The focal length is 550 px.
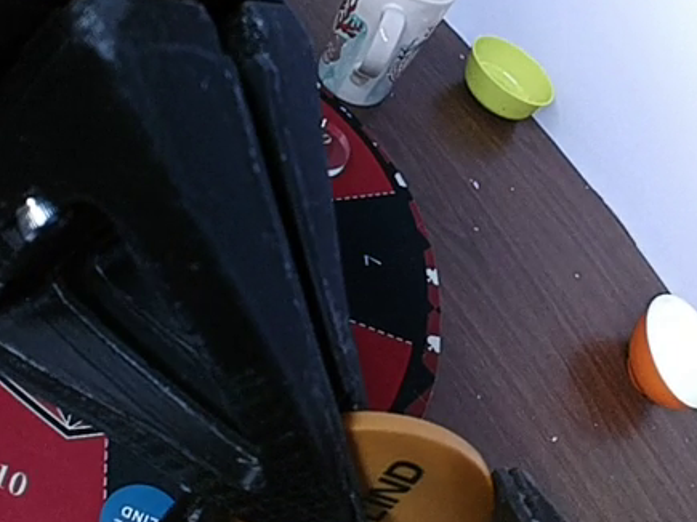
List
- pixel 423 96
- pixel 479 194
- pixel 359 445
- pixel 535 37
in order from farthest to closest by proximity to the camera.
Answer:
pixel 535 37
pixel 423 96
pixel 479 194
pixel 359 445

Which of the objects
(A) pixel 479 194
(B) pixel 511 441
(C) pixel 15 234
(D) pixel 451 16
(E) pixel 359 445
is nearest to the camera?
(C) pixel 15 234

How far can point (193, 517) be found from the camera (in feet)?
0.261

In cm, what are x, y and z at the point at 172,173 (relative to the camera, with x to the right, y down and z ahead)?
(-1.7, -0.8, 5.0)

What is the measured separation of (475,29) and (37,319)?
27.34 inches

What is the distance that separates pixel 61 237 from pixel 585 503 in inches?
17.40

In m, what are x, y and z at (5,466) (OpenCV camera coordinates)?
(-0.191, 0.120, 0.251)

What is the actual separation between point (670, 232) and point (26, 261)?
64.3 cm

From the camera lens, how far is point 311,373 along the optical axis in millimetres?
69

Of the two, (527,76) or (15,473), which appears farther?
(527,76)

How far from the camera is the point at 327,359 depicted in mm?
79

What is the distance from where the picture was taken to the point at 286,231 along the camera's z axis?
0.243ft

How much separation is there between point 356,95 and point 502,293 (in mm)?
227

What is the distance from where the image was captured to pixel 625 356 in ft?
1.588

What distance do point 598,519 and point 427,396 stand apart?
0.617 feet

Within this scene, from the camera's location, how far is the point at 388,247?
1.428ft

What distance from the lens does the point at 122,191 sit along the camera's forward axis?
2.04 inches

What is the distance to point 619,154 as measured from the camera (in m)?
0.574

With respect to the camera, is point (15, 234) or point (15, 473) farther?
point (15, 473)

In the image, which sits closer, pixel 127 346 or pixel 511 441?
pixel 127 346

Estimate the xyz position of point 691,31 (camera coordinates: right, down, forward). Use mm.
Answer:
(363, -233, 457)

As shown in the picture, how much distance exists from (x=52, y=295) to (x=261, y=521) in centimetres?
5.0

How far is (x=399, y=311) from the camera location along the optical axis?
40.9cm
